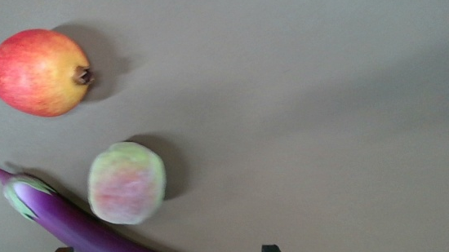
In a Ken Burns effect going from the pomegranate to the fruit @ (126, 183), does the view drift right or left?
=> right
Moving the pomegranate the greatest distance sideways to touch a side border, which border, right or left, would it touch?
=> right
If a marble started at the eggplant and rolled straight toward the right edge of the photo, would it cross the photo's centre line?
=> yes
